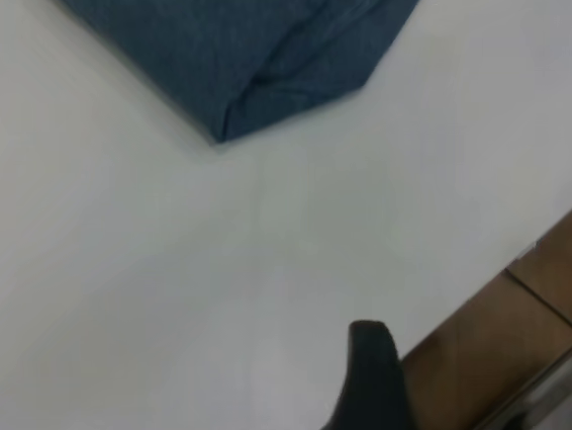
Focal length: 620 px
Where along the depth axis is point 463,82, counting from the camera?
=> approx. 19.0 inches
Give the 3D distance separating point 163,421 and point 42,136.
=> approx. 8.7 inches
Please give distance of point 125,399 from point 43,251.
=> approx. 4.5 inches
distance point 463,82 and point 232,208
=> approx. 8.1 inches
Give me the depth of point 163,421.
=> approx. 15.2 inches
